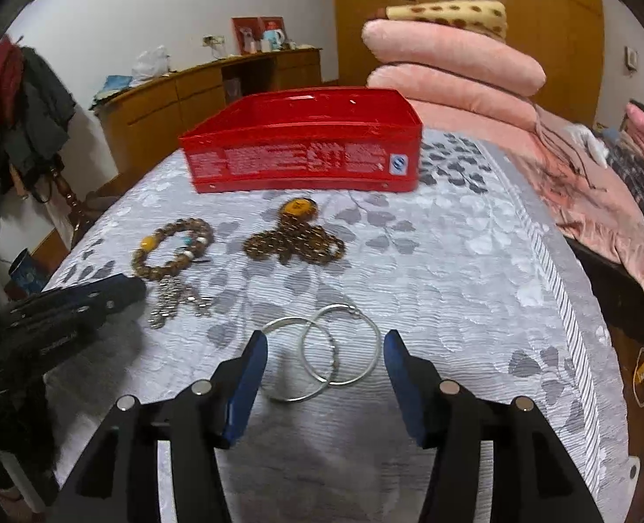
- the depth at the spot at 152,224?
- about 9.7 in
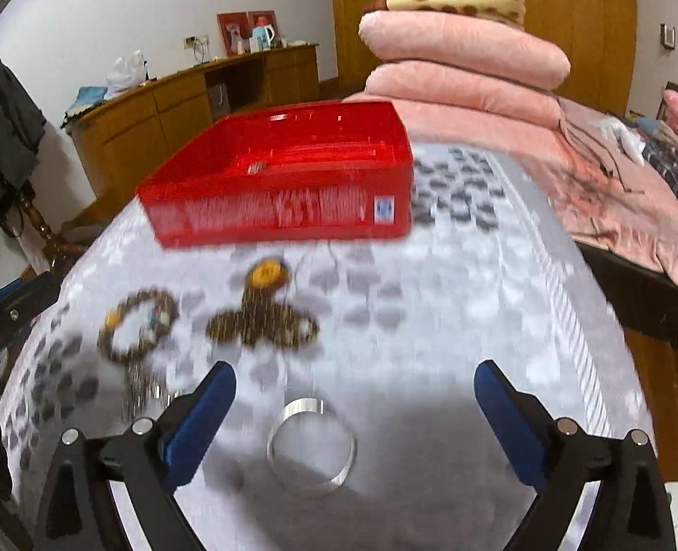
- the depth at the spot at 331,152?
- about 15.4 in
